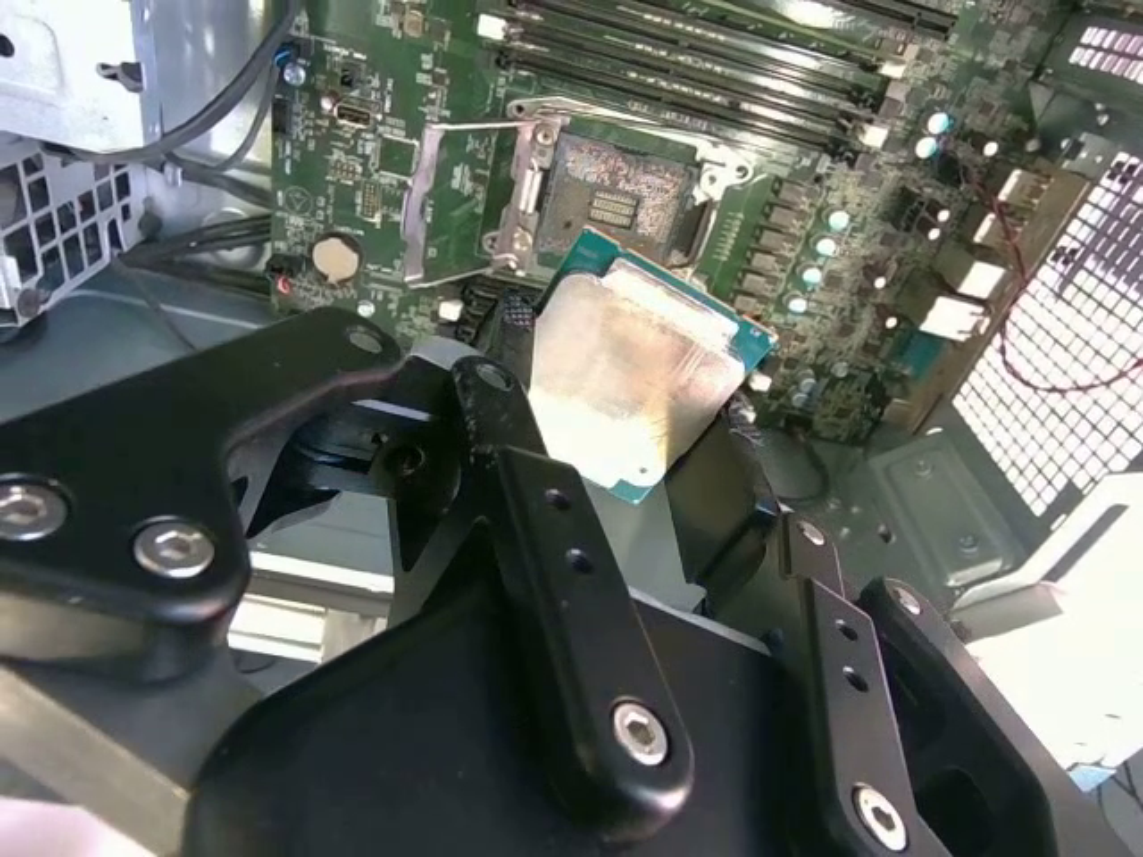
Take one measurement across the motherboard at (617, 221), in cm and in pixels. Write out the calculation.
Physical span ≈ 31.1 cm
Edge pixels: (274, 221), (1018, 221)
Apparent span = 1018 - 274 = 744 px
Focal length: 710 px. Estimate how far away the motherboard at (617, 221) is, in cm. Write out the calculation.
Distance from the camera = focal length · physical span / apparent span = 710 · 31.1 / 744 = 29.7 cm
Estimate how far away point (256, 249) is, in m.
0.332
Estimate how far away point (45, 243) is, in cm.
25.9
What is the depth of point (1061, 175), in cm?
26.9
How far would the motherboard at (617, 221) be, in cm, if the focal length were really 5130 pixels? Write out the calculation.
Distance from the camera = focal length · physical span / apparent span = 5130 · 31.1 / 744 = 214.4 cm
